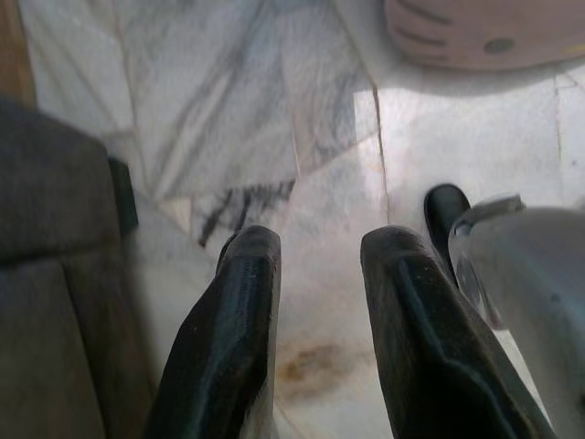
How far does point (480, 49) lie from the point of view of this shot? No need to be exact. About 0.45 m.
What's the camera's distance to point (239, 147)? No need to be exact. Point (239, 147) sits about 0.64 m away.
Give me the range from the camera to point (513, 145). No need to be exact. 0.57 m, roughly.
